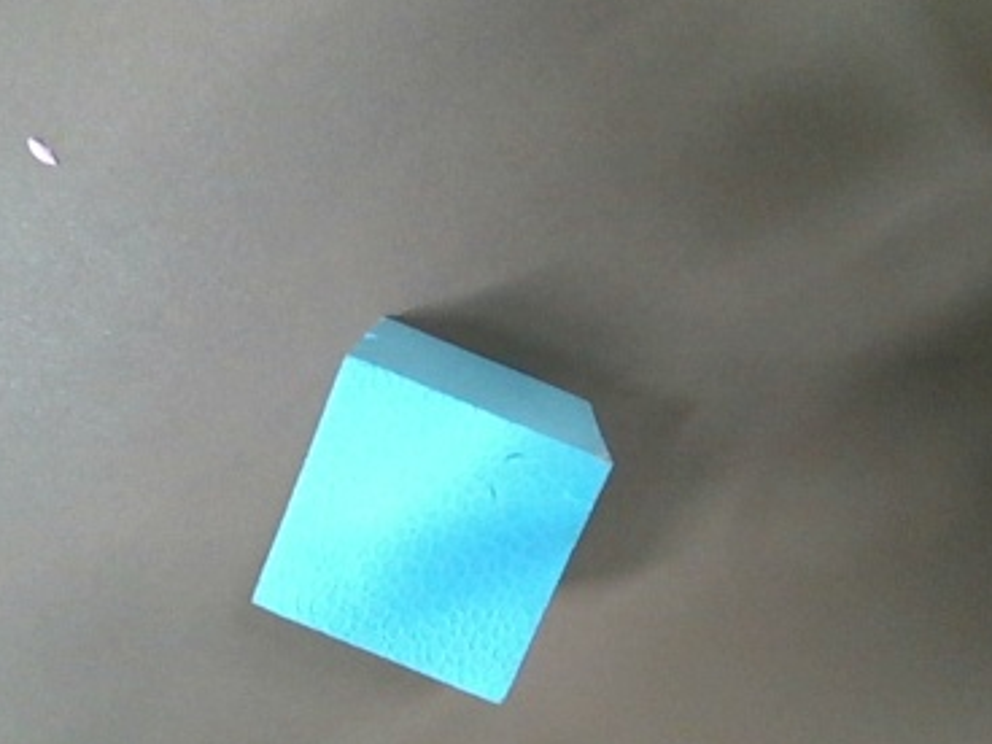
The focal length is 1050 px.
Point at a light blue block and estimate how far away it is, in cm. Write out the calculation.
Position in the image: (451, 478)
Edge pixels: (309, 456), (565, 563)
Size in pixels = sqrt((565 - 309)^2 + (563 - 456)^2) = 277 px
Physical size ≈ 5.7 cm
Depth = focal length * physical size / size in pixels = 1050 * 5.7 / 277 = 21.6 cm
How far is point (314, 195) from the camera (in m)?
0.264
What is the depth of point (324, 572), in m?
0.221
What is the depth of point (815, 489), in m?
0.267
